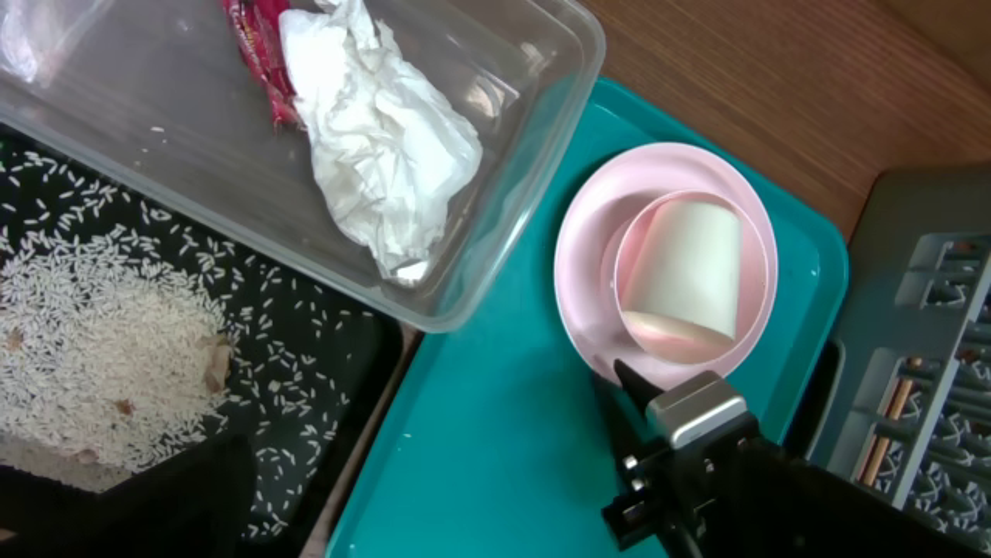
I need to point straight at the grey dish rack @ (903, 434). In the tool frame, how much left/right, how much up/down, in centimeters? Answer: right: 28.3; down: 17.7
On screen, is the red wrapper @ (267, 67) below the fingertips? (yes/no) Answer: no
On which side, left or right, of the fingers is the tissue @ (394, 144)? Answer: left
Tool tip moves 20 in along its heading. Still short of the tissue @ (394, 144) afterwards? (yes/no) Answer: no
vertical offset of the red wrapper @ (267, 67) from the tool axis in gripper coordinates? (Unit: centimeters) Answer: up: 5.6
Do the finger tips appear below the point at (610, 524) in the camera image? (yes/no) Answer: no
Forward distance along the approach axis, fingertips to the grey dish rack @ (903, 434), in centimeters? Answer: 19.4
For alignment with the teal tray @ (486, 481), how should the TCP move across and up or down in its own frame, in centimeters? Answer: left: 0.8; down: 21.7
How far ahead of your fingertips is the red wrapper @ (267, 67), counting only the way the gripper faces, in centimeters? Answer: 23.0
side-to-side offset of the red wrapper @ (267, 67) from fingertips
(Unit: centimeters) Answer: left: 12.8
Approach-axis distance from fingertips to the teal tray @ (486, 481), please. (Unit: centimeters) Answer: 19.1
